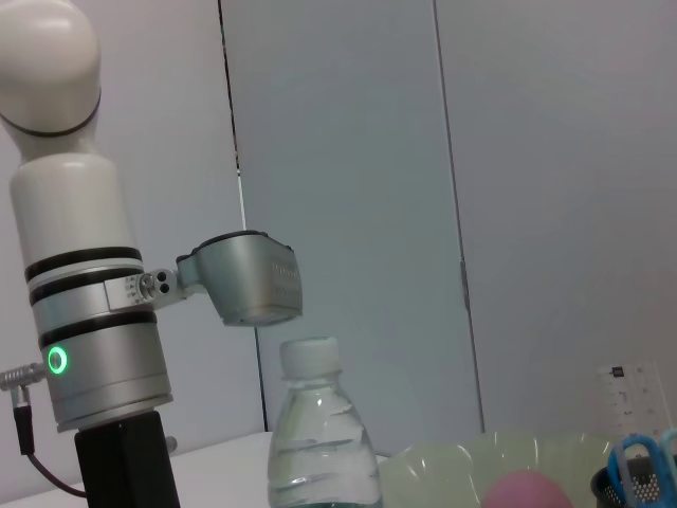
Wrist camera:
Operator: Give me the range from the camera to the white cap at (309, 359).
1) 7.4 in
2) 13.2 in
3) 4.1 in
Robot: 2)
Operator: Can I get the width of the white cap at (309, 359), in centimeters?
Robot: 2.0 cm.
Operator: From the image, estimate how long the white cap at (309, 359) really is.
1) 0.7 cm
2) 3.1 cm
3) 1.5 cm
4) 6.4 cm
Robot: 2)
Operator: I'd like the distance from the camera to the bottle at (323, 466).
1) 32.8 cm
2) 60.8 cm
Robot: 1)
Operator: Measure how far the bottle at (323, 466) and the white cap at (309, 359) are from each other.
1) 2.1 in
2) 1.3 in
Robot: 1)
